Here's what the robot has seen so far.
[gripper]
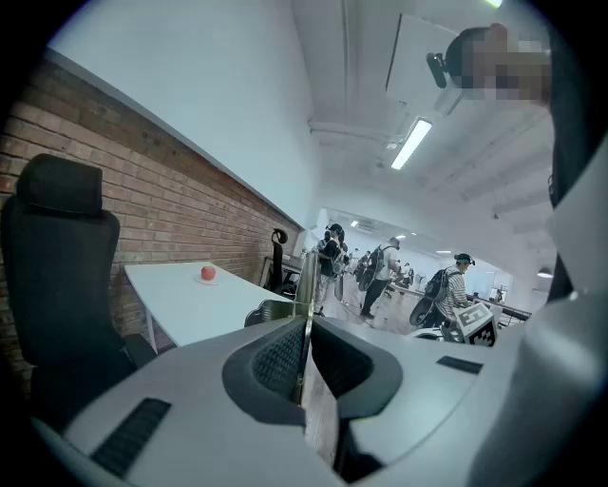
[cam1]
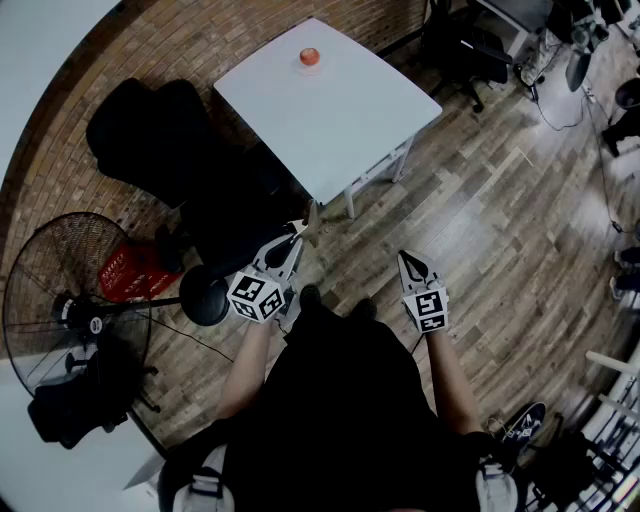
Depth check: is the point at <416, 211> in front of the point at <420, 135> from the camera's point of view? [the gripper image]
no

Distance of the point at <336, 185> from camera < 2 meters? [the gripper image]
no

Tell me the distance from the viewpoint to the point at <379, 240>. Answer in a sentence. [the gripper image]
From where the picture was taken, the point at <379, 240> is about 3.93 meters away.

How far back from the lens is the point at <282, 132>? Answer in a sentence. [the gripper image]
By my estimate, the point at <282, 132> is 1.27 meters from the camera.

